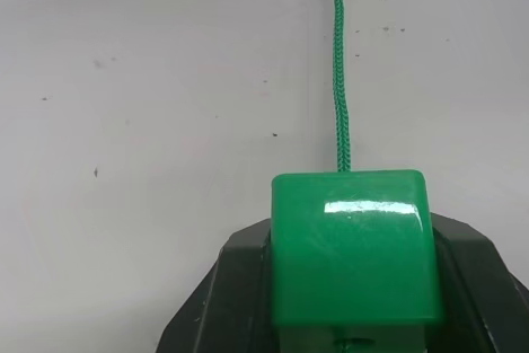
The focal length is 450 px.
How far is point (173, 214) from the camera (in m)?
0.113
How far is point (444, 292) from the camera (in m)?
0.071
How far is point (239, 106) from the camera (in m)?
0.122
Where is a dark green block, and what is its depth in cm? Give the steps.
Pixel: (355, 258)
Edges: (273, 268), (435, 264)
Size in the image = √((435 - 273)² + (268 - 264)²) = 162 px
Real size ≈ 2.7 cm
Depth = focal length × real size / size in the image = 450 × 2.7 / 162 = 7.5 cm
